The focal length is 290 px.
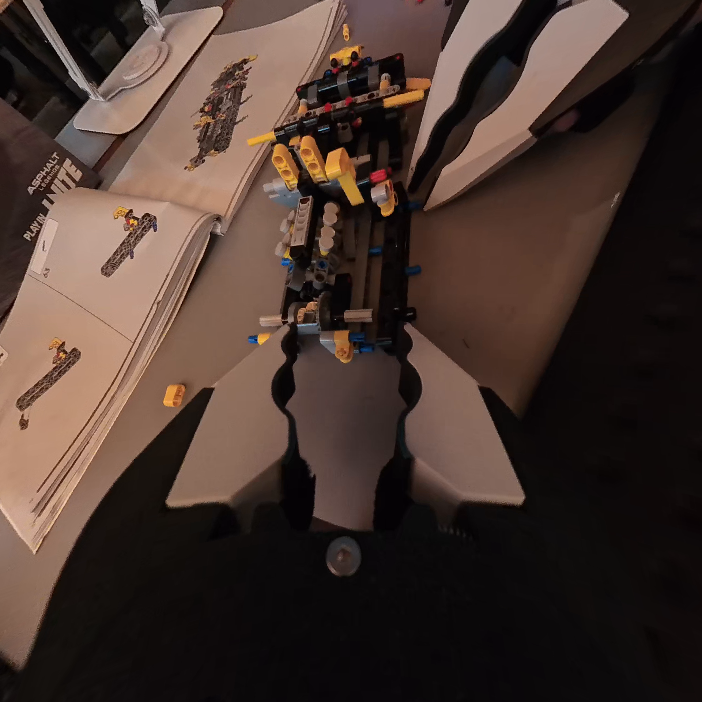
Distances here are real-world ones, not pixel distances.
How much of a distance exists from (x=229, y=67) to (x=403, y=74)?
24.1 centimetres

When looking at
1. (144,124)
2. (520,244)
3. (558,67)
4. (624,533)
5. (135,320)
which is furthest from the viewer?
(144,124)

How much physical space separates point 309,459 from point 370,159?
170 mm

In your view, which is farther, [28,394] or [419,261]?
[28,394]

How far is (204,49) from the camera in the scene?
0.363 m

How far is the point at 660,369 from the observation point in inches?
4.35

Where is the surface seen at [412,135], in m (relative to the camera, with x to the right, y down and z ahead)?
(0.045, -0.158, 0.215)

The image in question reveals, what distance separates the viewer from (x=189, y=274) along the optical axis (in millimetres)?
231

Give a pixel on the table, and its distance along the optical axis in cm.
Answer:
(494, 285), 16.1 cm

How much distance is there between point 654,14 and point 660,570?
189 millimetres

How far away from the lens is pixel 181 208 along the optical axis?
246mm

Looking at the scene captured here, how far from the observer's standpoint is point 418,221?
7.48 inches

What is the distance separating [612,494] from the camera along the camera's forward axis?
10.3 cm

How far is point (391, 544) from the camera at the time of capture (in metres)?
0.051

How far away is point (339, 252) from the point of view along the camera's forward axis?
188 millimetres

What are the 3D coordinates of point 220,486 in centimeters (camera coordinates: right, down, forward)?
(-2.8, 2.9, 6.4)

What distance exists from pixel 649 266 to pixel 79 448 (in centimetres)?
35.0

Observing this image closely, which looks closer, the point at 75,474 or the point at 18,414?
the point at 75,474
